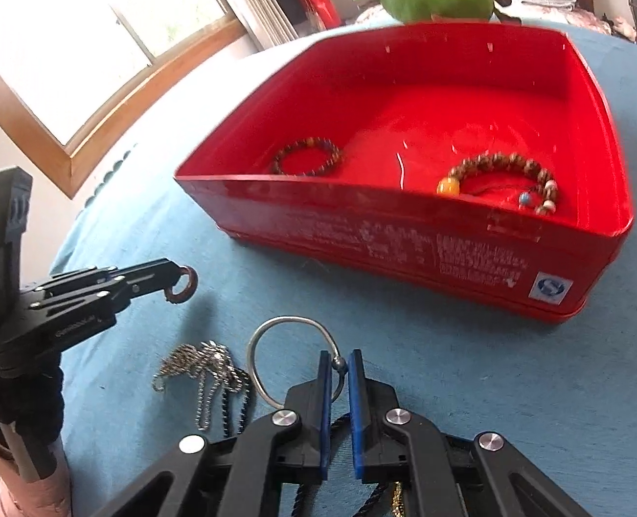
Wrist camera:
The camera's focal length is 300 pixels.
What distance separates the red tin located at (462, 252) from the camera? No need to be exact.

0.10 m

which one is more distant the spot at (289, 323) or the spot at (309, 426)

the spot at (289, 323)

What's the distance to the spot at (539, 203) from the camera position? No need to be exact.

0.13 m

